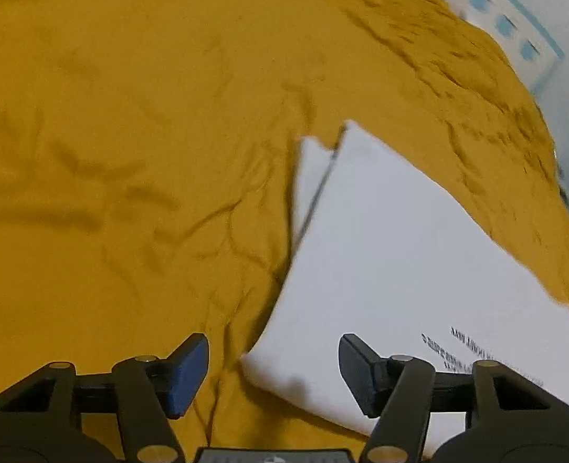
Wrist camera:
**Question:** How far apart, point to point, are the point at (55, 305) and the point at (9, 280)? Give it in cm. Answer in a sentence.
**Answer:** The vector from the point at (55, 305) to the point at (9, 280) has a length of 2.5 centimeters.

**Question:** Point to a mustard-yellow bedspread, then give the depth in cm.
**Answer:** (88, 134), 21.6 centimeters

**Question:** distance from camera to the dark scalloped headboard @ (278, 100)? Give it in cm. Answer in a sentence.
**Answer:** I don't see a dark scalloped headboard.

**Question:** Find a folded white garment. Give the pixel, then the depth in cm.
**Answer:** (398, 266), 31.4 centimeters

